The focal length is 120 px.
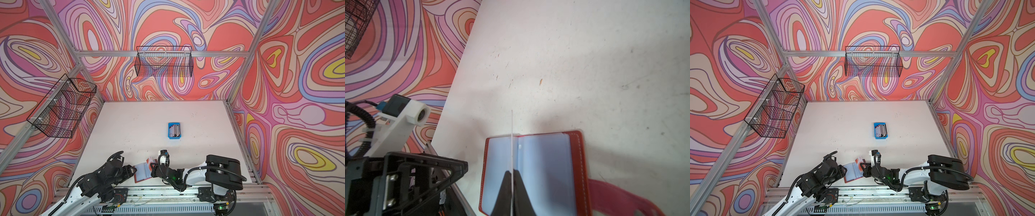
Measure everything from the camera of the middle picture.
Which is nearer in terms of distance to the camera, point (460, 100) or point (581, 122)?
point (581, 122)

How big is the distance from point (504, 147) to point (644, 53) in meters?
0.180

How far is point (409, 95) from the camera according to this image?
1.536ft

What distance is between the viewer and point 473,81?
14.25 inches

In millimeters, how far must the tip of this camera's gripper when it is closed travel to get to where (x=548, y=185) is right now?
58

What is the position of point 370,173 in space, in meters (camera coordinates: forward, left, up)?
(0.125, 0.145, -0.064)

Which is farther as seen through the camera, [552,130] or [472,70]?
[472,70]

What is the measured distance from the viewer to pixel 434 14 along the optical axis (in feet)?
1.650

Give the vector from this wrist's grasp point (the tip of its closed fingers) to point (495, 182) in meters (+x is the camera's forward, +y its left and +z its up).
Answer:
(0.079, 0.021, -0.050)

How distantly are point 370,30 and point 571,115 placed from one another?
0.634 m

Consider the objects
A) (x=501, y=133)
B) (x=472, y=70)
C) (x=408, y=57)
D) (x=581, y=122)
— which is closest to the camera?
(x=581, y=122)

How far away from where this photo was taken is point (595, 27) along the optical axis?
0.484 feet

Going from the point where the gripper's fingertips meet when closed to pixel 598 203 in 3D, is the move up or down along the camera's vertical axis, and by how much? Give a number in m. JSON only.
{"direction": "down", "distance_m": 0.023}

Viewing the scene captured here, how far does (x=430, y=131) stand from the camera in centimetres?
52.1

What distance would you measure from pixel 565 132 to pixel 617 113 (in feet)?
0.157

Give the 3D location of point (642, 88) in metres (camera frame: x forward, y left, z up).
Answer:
(0.103, -0.113, 0.015)

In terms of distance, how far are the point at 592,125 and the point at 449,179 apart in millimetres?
169

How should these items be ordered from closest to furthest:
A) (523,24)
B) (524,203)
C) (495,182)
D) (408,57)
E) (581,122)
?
1. (524,203)
2. (581,122)
3. (495,182)
4. (523,24)
5. (408,57)

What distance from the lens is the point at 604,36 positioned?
136mm

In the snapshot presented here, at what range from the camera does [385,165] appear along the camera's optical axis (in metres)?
0.121

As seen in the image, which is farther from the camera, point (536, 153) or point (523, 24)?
point (523, 24)

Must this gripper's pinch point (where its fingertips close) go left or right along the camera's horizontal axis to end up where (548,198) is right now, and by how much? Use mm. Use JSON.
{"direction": "right", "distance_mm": 39}

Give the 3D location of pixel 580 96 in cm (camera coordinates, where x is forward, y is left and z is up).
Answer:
(13.5, -7.9, 1.1)

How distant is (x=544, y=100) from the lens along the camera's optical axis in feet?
0.548

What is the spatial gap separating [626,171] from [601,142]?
0.98 inches

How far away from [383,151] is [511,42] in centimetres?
28.1

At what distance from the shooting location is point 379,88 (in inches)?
16.25
